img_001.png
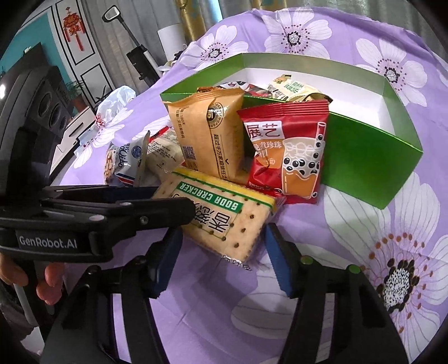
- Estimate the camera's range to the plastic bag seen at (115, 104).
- Roughly 0.623 m from the viewpoint.
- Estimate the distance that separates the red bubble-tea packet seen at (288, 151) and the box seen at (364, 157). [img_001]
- I'd say 0.058 m.
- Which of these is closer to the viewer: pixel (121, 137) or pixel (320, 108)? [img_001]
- Pixel (320, 108) sits closer.
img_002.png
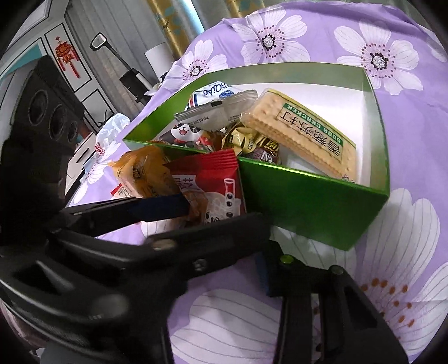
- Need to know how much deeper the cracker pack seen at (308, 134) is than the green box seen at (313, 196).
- My estimate is 0.047 m.
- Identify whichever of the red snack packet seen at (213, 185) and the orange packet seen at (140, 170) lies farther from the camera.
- The orange packet is the more distant one.
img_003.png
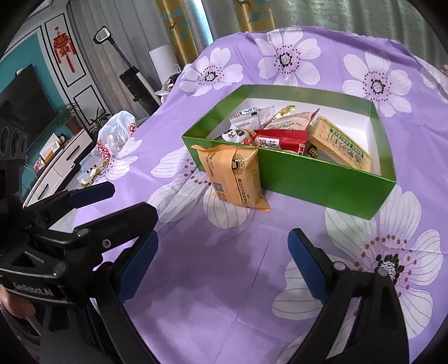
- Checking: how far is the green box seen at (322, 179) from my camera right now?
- The green box seen at (322, 179) sits about 0.155 m away.
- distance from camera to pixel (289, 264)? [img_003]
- That's 0.152 m.
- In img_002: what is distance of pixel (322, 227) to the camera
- 0.088 m, roughly.
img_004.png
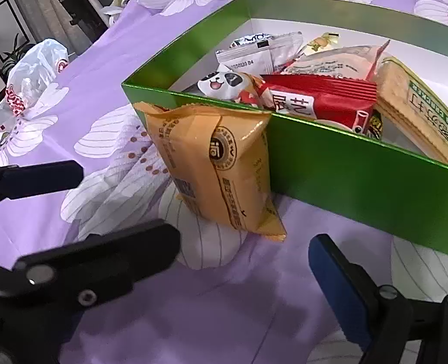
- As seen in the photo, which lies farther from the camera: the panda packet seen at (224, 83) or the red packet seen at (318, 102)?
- The panda packet, I'd say.
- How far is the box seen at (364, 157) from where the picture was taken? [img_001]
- Somewhere near 0.090 m.
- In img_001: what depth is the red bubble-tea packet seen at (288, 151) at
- It's roughly 0.113 m from the lens.
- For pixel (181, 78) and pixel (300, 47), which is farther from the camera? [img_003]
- I'd go with pixel (181, 78).
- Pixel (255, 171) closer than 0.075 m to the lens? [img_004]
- Nope.
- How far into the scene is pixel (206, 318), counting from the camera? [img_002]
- Looks like 0.096 m.
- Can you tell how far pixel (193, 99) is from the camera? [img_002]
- The depth is 0.147 m.
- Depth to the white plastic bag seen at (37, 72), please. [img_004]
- Maybe 0.584 m.
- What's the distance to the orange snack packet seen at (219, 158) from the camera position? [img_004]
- Estimated at 0.120 m.
